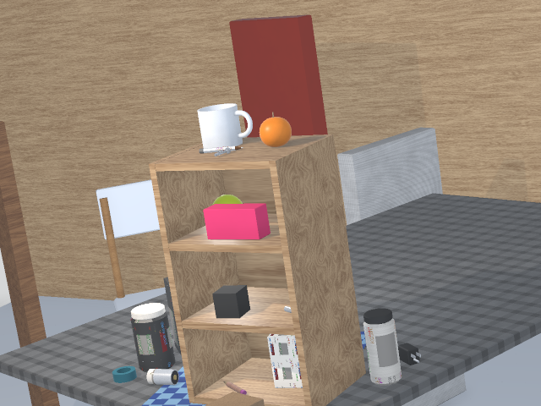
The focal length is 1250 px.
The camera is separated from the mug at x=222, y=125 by 248 cm.
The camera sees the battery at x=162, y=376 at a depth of 267 cm.
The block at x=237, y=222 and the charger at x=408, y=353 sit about 47 cm from each other.
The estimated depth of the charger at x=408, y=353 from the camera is 258 cm.
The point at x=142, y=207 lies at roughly 435 cm from the camera.
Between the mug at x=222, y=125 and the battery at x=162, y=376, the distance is 57 cm.
